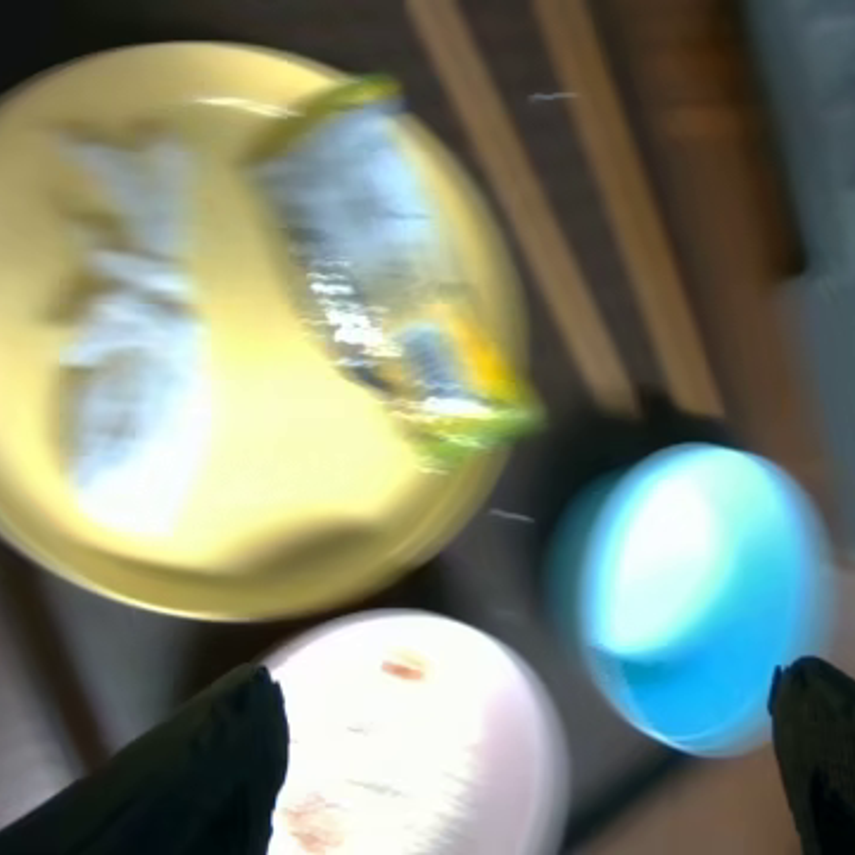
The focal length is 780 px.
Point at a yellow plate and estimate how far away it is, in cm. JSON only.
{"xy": [317, 514], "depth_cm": 27.4}
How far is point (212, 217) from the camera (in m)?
0.26
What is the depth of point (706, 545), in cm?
36.7
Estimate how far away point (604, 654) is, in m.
0.34
